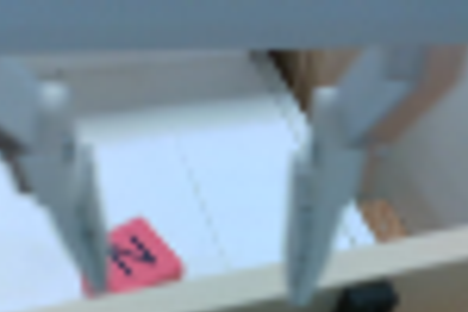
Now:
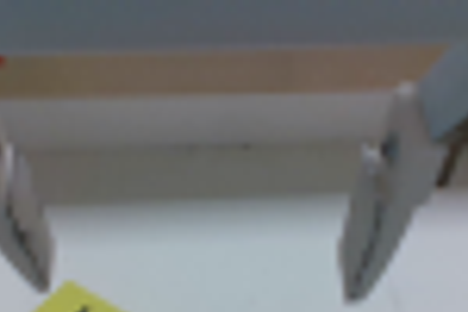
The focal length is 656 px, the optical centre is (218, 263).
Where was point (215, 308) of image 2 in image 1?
[37, 210]
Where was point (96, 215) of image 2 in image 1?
out of view
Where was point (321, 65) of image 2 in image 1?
out of view
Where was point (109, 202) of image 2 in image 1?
out of view
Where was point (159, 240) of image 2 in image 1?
out of view
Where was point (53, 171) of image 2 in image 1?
out of view
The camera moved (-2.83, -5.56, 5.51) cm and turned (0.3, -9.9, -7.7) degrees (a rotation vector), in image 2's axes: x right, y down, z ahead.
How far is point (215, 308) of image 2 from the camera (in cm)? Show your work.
Match in image 1: (37, 210)
Lens distortion: small
Corrected for the turn = (37, 210) rotated by (-0.3, 9.9, 7.7) degrees = (162, 199)
Shift in y = 199 - 308 = -109 px
Pixels from centre = 199 - 263 = -64 px
Depth = (focal length * move down - pixels from centre * move ahead) / shift = (656 * (-5.56) - (-64) * 5.51) / (-109) = (-3647.36 - (-352.64)) / (-109) = -3294.72 / (-109) = 30.2 cm
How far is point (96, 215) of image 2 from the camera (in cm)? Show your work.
Match in image 1: out of view, so can't triangulate
Depth ~ 33.0 cm
